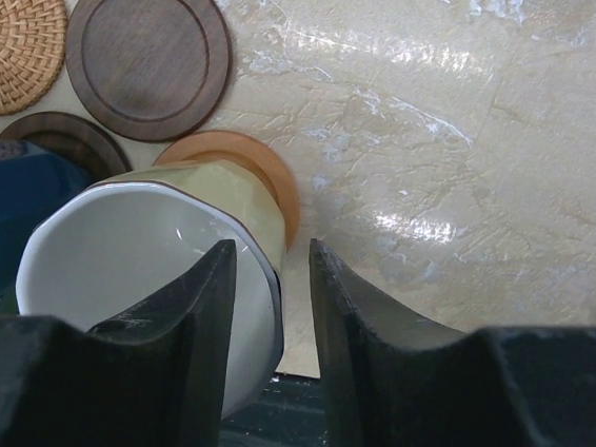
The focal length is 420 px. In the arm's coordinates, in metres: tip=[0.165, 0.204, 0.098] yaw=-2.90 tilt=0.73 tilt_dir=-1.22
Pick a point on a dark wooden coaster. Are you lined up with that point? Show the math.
Dark wooden coaster: pixel (149, 40)
Where the gripper would land if it went straight down: (287, 210)
Offset right in the picture ≈ -0.073 m
Offset up in the picture ≈ 0.090 m
Picture right, in the arm's axes = (cos(yaw), sin(yaw)) = (cos(-2.90), sin(-2.90)) = (-0.971, -0.239)
Picture up, in the arm's axes = (-sin(yaw), cos(yaw)) = (0.239, -0.971)
Move = offset right × picture right + offset up × picture up = -0.073 × (-0.971, -0.239) + 0.090 × (0.239, -0.971) = (0.092, -0.070) m
Goal = tip + move = (0.165, 0.204) + (0.092, -0.070) = (0.257, 0.134) m
Length of the move = √(0.092² + (-0.070)²) = 0.116 m
Lined up (within 0.02 m)? 0.116 ≥ 0.02, so no
